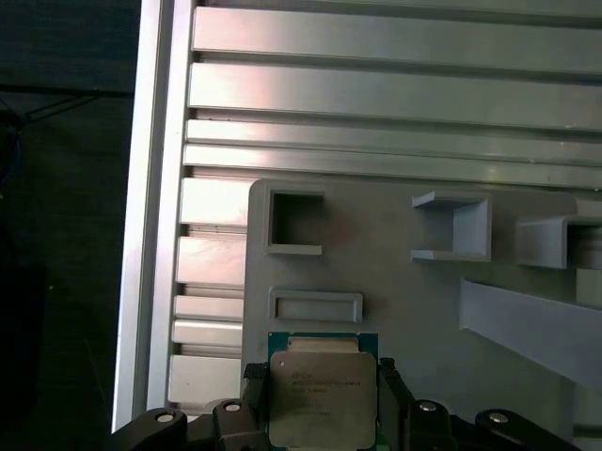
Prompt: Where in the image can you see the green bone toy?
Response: not in view

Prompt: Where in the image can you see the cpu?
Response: column 322, row 396

